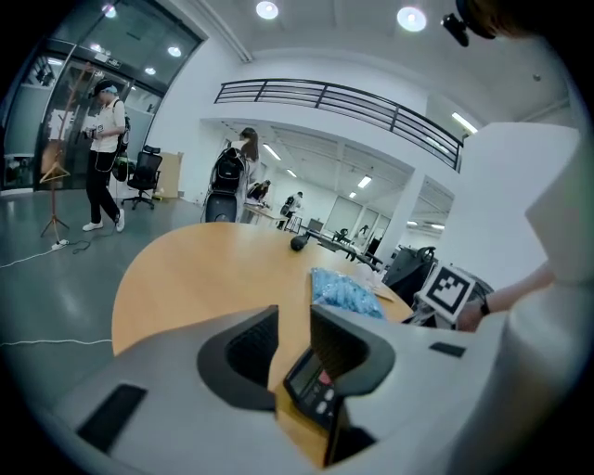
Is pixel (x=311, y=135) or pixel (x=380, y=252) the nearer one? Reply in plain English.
Comparing how far pixel (x=311, y=135) and pixel (x=380, y=252) are from the camera, the nearer is pixel (x=380, y=252).
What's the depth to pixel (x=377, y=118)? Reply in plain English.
The estimated depth of pixel (x=377, y=118) from the camera is 1.93 m.
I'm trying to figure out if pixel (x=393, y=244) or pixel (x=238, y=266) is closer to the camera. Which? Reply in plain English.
For pixel (x=393, y=244) versus pixel (x=238, y=266), closer to the camera is pixel (x=238, y=266).
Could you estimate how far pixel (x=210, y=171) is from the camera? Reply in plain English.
The distance from the camera to pixel (x=210, y=171) is 3.96 m.
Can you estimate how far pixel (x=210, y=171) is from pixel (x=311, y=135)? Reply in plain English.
The vector from pixel (x=311, y=135) to pixel (x=210, y=171) has a length of 3.38 m.
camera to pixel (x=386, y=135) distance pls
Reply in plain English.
Pixel (x=386, y=135) appears at a camera distance of 1.81 m.
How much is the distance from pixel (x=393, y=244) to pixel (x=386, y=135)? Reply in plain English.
Pixel (x=393, y=244) and pixel (x=386, y=135) are 1.86 m apart.
